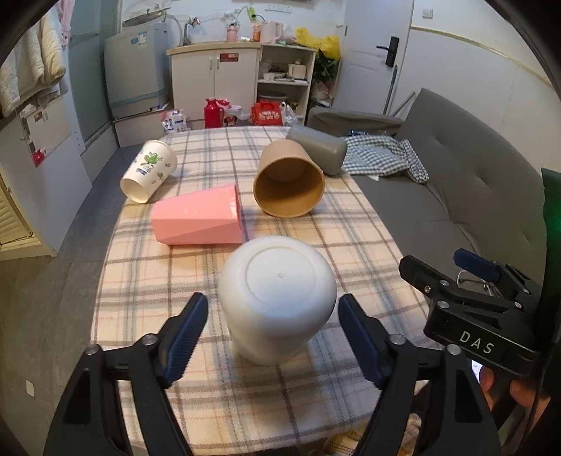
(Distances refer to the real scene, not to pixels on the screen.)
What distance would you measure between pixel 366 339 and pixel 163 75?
2.043m

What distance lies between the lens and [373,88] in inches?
47.35

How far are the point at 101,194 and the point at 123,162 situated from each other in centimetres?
39.7

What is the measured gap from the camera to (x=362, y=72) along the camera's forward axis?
1.265m

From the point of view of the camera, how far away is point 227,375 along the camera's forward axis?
16.0 cm

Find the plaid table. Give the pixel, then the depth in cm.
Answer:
(210, 396), 14.5 cm

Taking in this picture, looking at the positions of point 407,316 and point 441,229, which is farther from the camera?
point 441,229

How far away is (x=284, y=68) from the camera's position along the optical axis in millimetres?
1558

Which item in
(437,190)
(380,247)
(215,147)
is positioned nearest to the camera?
(380,247)

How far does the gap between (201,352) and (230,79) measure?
187.8cm

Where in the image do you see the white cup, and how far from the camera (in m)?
[277,298], 0.107 m

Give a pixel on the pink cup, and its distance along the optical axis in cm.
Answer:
(200, 221), 20.9 cm

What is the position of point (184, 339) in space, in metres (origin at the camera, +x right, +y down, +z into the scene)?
(-0.036, 0.041, 0.077)

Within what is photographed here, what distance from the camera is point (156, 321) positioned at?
0.182 m

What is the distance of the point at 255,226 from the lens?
276 mm

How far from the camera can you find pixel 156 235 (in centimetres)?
21.6

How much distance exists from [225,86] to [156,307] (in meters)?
1.832

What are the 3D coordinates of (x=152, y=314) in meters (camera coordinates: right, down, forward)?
(-0.123, 0.075, 0.186)

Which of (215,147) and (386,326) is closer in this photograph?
(386,326)

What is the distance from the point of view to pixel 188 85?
1331 mm
